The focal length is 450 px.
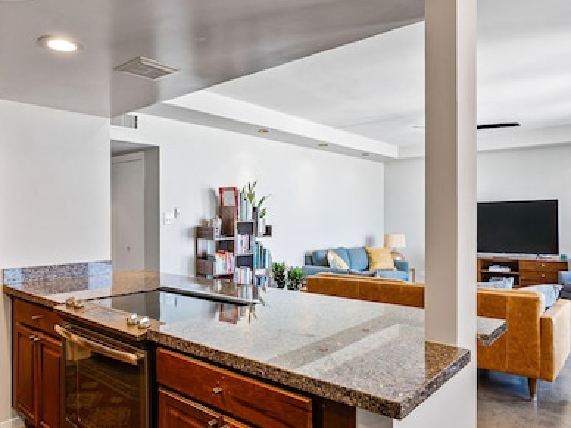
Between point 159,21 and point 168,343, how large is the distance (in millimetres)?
1254

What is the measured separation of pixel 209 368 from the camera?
147cm

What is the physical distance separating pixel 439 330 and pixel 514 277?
665 centimetres

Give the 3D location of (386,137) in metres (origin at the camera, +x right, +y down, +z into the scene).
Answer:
(1.65, -1.27, 7.53)

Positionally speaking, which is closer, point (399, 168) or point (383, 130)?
point (383, 130)

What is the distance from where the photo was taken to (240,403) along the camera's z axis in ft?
4.52

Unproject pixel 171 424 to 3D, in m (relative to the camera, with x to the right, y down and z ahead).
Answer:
(-0.42, 0.78, 1.62)

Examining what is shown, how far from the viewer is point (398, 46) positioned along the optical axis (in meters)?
3.55

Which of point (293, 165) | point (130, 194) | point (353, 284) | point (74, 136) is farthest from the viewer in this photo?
point (293, 165)

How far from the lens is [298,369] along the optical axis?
1248 millimetres

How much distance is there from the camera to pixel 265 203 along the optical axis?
20.3 feet

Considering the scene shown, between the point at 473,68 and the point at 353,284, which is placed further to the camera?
the point at 353,284

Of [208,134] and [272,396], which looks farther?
[208,134]

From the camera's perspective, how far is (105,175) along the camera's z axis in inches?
130

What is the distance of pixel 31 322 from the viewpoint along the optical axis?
249 cm

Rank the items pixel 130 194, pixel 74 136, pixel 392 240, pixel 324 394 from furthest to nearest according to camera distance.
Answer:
1. pixel 392 240
2. pixel 130 194
3. pixel 74 136
4. pixel 324 394

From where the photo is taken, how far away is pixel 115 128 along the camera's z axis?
14.4 feet

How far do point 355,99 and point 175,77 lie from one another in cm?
301

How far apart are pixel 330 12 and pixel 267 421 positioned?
1462 mm

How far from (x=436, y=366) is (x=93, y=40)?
1.85 metres

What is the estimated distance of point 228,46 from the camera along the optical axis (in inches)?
80.4

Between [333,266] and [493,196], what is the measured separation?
11.1 ft

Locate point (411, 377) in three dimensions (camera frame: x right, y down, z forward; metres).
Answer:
(0.33, 0.43, 1.20)
